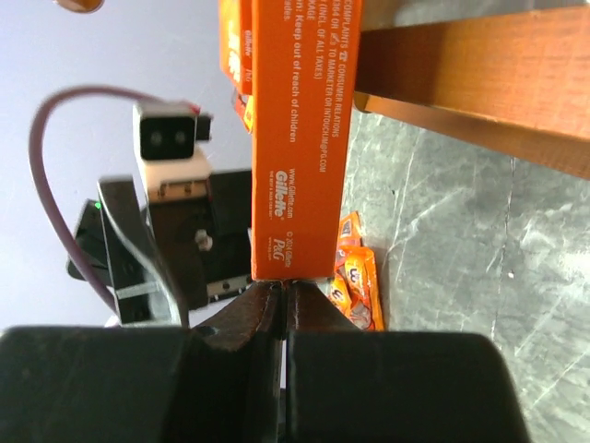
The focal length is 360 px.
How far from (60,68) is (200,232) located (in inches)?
20.76

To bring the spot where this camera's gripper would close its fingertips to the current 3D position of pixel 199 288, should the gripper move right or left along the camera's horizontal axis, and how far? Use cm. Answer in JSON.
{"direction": "left", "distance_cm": 6.9}

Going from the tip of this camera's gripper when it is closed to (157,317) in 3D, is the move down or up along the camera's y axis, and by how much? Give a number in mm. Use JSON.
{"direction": "down", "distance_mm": 42}

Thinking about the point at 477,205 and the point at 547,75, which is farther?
the point at 477,205

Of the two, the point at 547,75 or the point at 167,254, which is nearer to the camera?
the point at 547,75

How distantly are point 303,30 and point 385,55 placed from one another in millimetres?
42

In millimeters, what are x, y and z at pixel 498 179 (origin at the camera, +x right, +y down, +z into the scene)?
(145, -30, 266)

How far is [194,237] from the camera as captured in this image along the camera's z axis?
28.0 centimetres

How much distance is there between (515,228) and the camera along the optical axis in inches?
10.08

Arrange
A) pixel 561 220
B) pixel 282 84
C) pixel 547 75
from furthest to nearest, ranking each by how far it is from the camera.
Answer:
1. pixel 561 220
2. pixel 282 84
3. pixel 547 75

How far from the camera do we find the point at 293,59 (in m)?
0.084

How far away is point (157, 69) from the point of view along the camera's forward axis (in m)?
0.644

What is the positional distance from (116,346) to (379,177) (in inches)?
16.51

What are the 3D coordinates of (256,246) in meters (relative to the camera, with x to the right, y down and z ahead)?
(-0.013, 0.008, 0.106)

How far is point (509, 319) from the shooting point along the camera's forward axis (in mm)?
269

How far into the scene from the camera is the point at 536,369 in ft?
0.824

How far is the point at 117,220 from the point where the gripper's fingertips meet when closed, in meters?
0.134

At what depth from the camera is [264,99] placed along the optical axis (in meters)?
0.087

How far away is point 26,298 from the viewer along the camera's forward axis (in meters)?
0.669

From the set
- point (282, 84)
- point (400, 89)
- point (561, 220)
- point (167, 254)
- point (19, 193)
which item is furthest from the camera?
point (19, 193)

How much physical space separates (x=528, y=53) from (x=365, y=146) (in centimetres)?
39.6

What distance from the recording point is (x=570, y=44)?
0.198 feet

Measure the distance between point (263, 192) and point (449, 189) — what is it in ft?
0.858

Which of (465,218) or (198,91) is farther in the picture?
(198,91)

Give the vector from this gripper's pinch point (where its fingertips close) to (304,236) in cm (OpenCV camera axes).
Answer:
(0.6, -1.4, -4.4)

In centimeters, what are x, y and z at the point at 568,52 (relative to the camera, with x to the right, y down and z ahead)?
(4.5, -2.8, 6.1)
